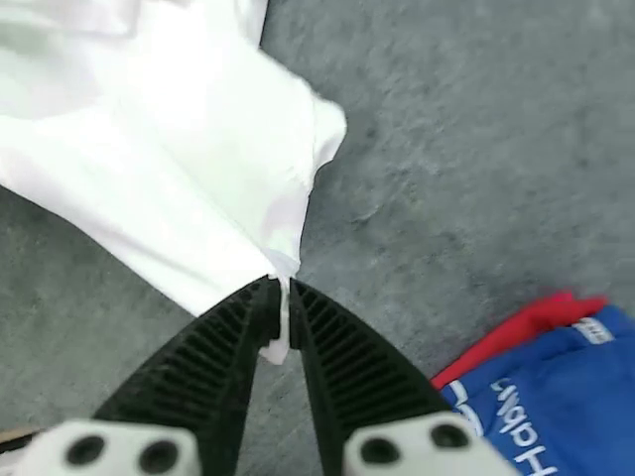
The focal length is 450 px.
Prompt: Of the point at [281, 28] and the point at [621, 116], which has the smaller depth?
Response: the point at [281, 28]

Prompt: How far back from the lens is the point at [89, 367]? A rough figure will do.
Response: 0.28 meters

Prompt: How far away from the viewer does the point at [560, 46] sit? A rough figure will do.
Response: 0.28 meters

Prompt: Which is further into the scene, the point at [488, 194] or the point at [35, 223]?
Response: the point at [488, 194]

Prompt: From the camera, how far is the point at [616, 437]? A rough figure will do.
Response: 0.29 meters

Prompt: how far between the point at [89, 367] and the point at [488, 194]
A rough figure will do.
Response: 0.27 meters

